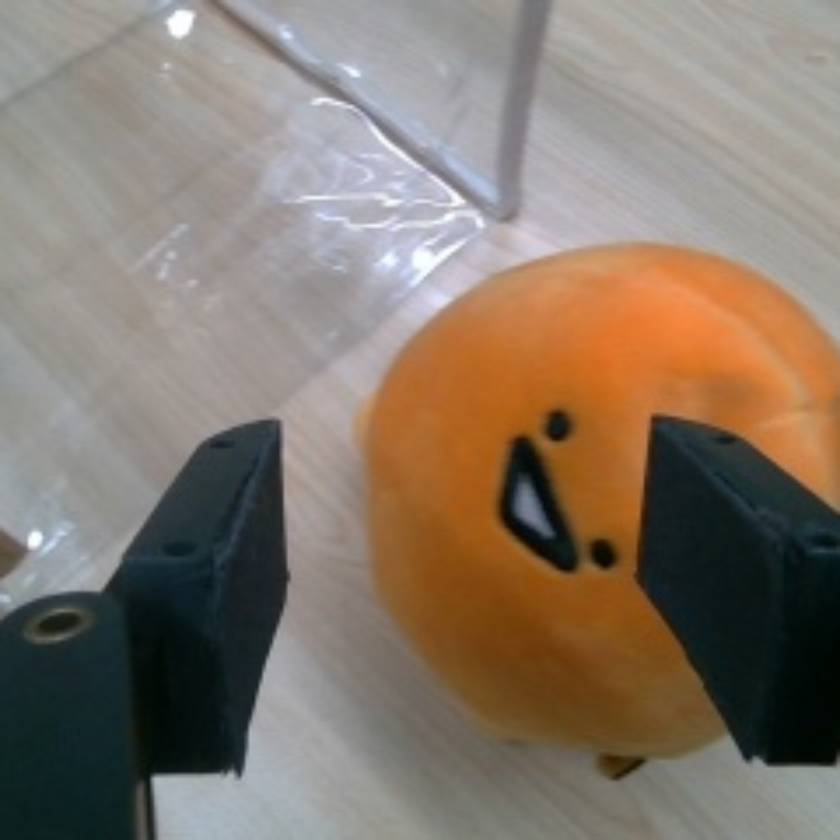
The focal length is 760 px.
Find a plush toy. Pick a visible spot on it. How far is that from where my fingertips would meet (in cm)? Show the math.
Where the fingertips would meet: pixel (460, 478), depth ~ 11.2 cm
Plush toy: pixel (617, 334), depth ~ 15.3 cm
Ahead = object depth - fingertip depth = 15.3 - 11.2 = 4.1 cm
Right of the fingertips ~ 3.5 cm
Down from the fingertips ~ -2.6 cm
Distance = sqrt(ahead**2 + right**2 + down**2) = sqrt(4.1**2 + 3.5**2 + (-2.6)**2) = 6.0 cm
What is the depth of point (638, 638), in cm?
14.8
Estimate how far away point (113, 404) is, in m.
0.280
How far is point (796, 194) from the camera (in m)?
0.312
